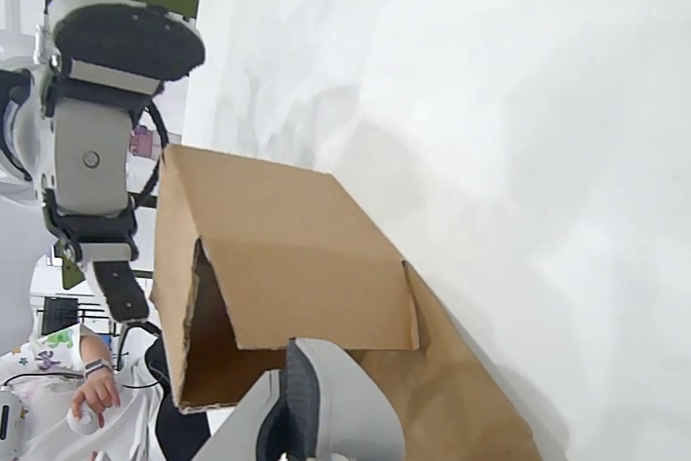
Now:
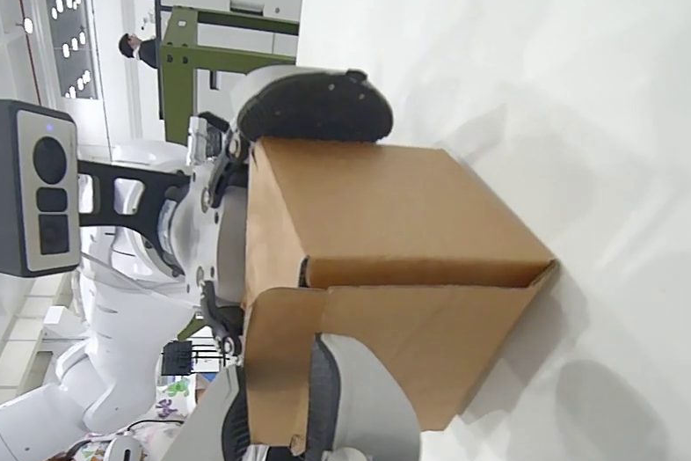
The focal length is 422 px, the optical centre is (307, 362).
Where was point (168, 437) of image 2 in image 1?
[53, 392]
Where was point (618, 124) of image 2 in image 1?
[429, 74]
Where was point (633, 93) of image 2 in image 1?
[439, 51]
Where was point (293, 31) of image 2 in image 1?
out of view
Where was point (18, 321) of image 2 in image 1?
out of view
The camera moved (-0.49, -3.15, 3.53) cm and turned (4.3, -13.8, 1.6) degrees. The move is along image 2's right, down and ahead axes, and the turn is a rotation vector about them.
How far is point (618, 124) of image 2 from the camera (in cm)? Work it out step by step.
Same point in image 1: (429, 74)
Lens distortion: too large to triangulate
Depth ~ 10.0 cm
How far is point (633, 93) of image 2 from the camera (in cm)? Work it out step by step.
Same point in image 1: (439, 51)
Lens distortion: too large to triangulate
Depth ~ 9.6 cm
